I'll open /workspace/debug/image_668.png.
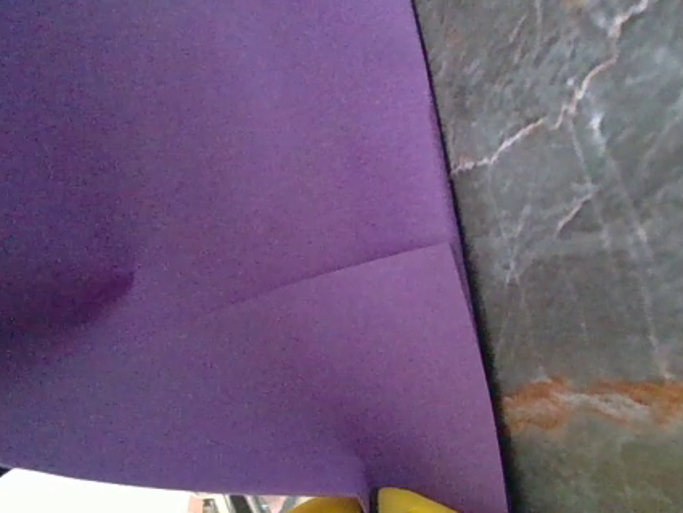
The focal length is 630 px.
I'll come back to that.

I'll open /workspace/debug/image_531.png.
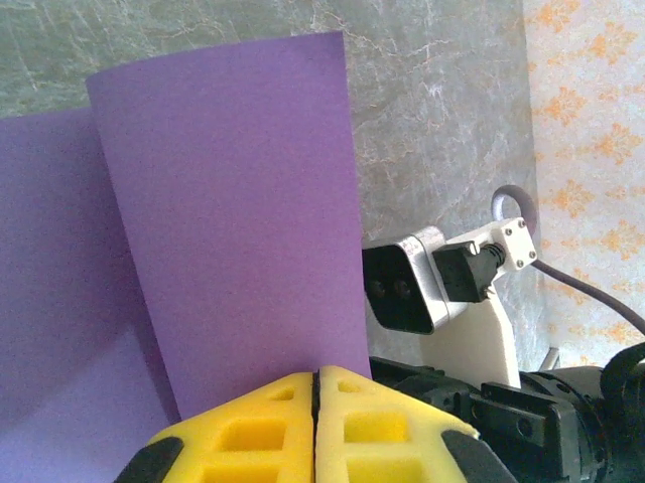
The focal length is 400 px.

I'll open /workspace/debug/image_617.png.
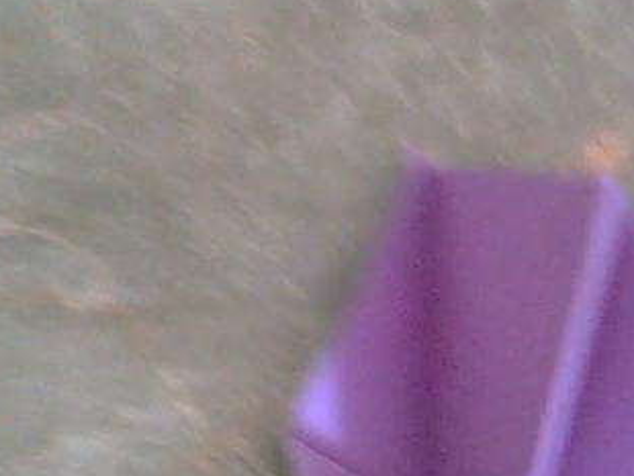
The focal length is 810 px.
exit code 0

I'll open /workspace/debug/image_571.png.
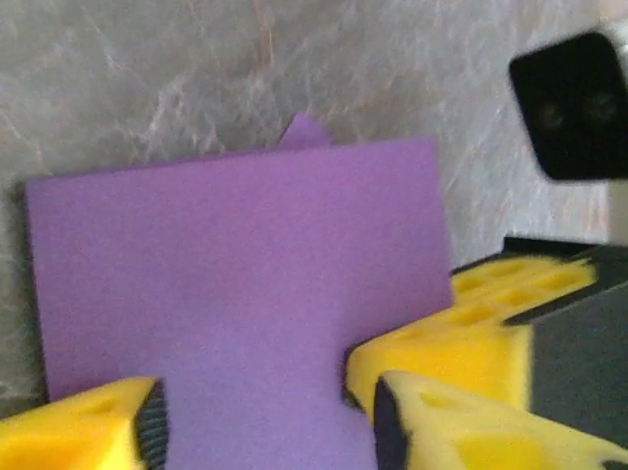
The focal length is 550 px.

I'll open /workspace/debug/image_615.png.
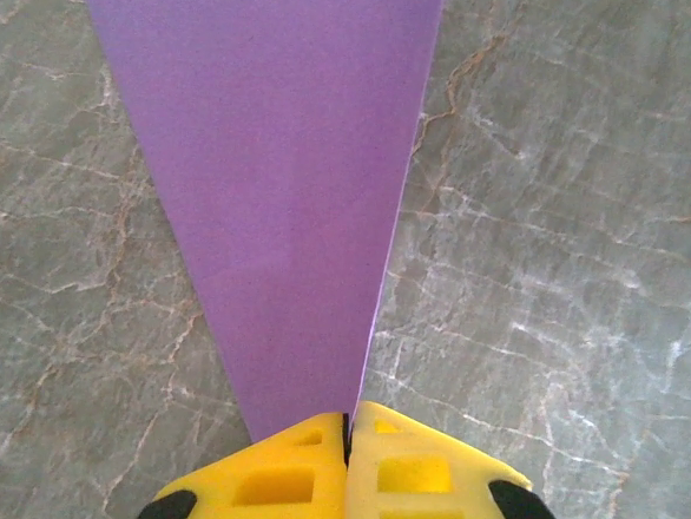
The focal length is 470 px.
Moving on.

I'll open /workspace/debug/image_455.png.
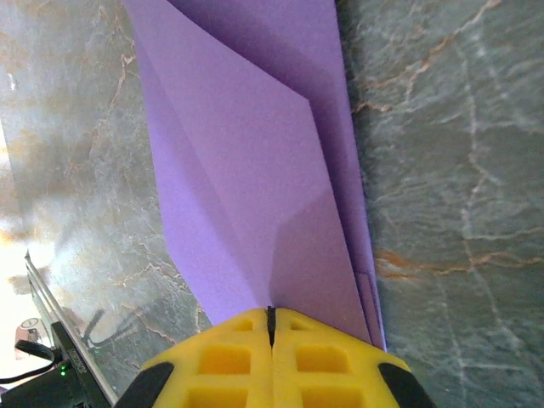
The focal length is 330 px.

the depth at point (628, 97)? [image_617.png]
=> ~0.259 meters
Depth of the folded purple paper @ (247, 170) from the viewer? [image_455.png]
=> ~0.084 meters
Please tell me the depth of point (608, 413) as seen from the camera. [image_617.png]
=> ~0.219 meters
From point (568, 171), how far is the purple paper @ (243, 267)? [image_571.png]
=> ~0.112 meters
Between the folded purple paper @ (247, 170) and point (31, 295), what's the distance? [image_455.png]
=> ~0.643 meters
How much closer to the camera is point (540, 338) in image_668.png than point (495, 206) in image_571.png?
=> 0.211 meters
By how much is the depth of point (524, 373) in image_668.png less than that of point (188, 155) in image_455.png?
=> 0.032 meters
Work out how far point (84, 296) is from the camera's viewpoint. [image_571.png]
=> ~0.089 meters
